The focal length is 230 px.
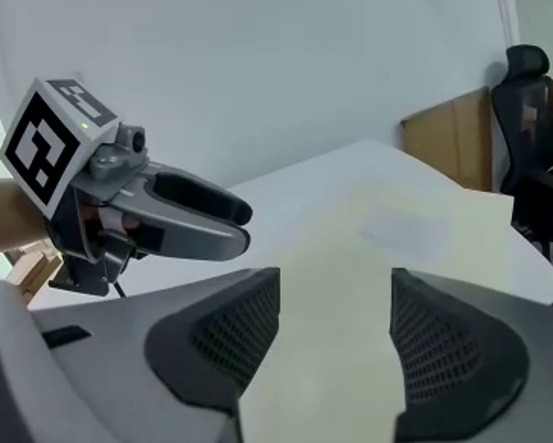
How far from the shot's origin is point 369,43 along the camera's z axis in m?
0.572

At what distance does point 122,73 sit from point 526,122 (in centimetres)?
168.9

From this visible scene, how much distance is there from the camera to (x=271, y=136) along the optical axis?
2.354ft

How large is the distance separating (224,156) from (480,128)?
1178mm

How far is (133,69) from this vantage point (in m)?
0.563

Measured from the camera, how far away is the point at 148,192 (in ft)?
0.557

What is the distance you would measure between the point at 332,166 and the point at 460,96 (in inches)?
30.64

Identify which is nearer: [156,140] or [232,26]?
[232,26]

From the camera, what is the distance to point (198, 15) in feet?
1.635

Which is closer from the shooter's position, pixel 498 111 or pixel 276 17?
pixel 276 17

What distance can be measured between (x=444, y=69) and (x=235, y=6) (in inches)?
33.31

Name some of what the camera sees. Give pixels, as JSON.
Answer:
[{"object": "folder", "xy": [367, 254]}]

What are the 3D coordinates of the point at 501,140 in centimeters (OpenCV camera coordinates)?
(122.8, -37.1, 82.7)

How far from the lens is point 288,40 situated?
0.558 metres

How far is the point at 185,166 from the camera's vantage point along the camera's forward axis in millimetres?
737

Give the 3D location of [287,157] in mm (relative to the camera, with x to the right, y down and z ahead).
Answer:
(32, -214, 760)

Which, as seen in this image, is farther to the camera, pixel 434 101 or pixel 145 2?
pixel 434 101

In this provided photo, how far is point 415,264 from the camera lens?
0.191 m
